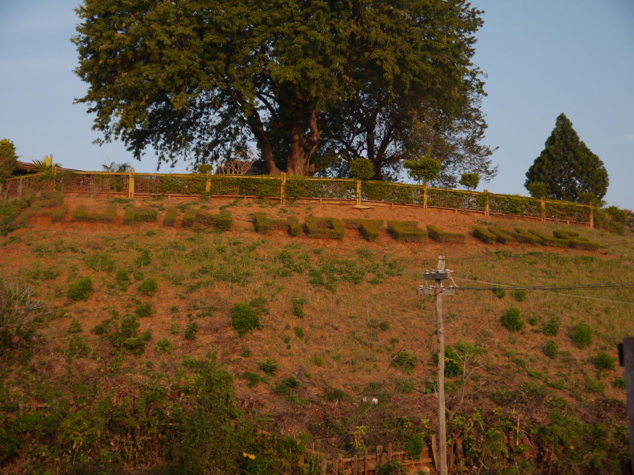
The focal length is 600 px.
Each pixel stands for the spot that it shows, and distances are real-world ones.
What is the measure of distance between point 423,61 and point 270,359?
21.2 metres

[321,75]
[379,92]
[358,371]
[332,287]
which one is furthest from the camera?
[379,92]

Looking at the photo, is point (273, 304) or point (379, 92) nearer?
point (273, 304)

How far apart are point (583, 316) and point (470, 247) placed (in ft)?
20.9

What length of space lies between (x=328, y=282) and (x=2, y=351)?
11.6 meters

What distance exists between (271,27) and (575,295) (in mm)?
20104

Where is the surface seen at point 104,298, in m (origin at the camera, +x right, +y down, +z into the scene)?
(-7.50, 2.16, 21.30)

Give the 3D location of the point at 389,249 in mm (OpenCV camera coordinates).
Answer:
(3281, 520, 27109)

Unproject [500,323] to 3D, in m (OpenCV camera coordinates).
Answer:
(6.75, 3.18, 22.22)

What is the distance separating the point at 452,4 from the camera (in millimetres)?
34938

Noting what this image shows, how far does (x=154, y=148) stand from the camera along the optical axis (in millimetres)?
37469

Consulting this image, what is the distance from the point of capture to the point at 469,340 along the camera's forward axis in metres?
21.2

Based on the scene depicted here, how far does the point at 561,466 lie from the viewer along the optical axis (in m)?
15.7

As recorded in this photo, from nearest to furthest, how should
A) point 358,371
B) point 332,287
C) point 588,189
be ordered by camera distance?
point 358,371, point 332,287, point 588,189

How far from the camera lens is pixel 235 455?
583 inches

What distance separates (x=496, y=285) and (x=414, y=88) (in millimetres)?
15533

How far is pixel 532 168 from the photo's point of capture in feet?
153

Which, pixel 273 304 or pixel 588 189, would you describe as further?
pixel 588 189

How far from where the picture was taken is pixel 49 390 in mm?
16750

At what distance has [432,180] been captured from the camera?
32.6 metres

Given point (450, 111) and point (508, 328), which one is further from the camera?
point (450, 111)

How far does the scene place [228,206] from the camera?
29.6 metres

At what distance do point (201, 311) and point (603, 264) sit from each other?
59.4ft
